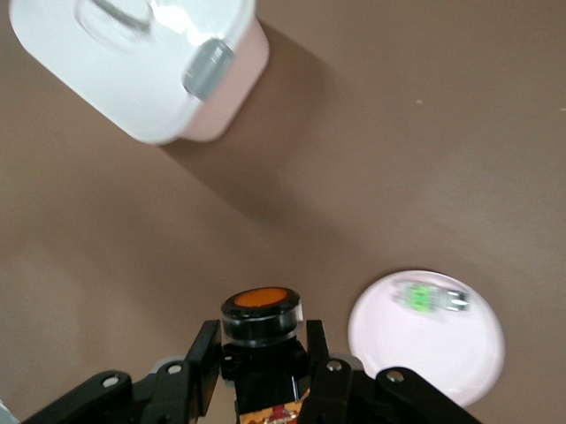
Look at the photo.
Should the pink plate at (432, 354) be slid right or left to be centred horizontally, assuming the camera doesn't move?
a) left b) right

a

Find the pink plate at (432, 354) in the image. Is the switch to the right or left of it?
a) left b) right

a

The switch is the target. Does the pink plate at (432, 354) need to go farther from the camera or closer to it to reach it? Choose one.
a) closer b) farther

a

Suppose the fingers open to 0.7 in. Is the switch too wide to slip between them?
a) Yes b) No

a

